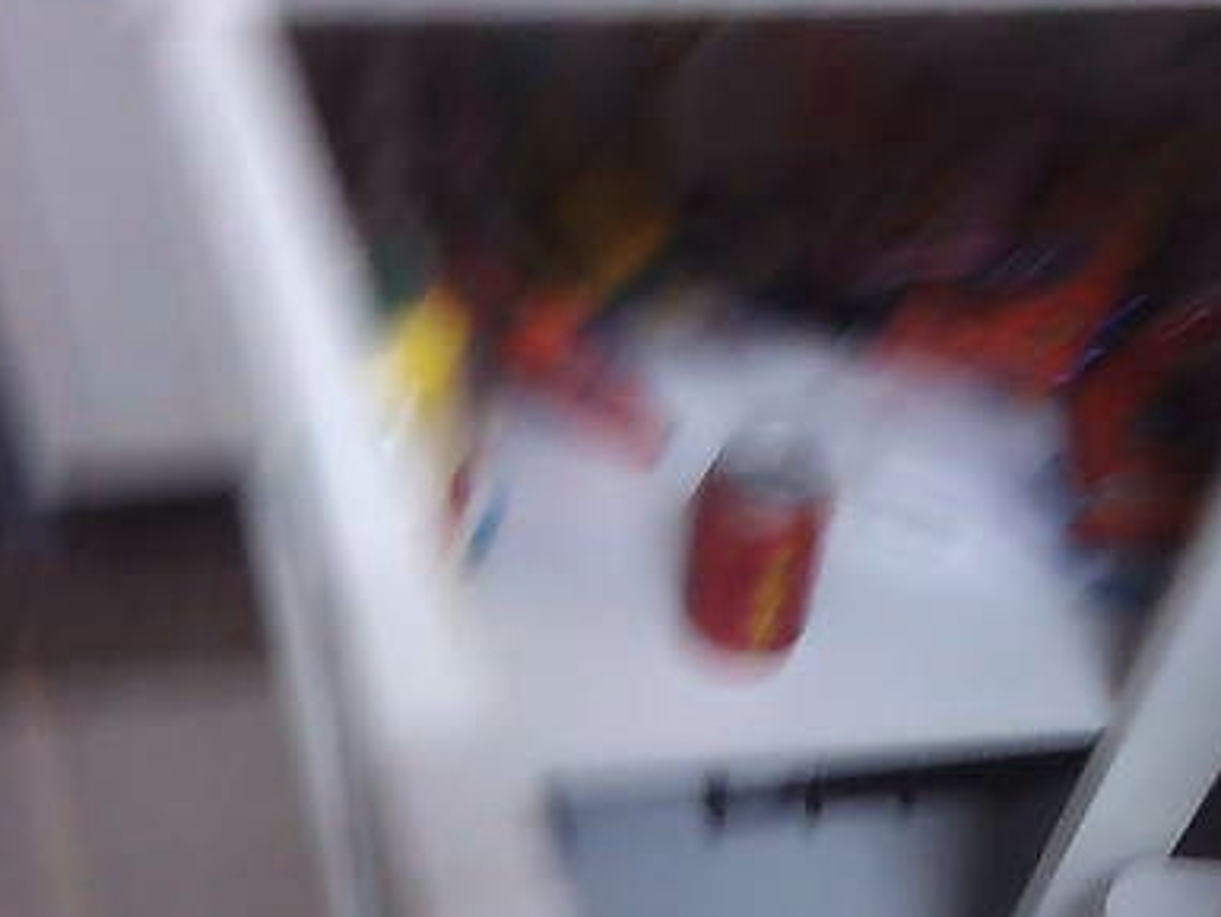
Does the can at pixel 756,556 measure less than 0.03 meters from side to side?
No

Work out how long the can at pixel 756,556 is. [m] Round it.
Approx. 0.12 meters

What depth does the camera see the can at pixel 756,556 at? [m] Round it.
Approx. 0.69 meters

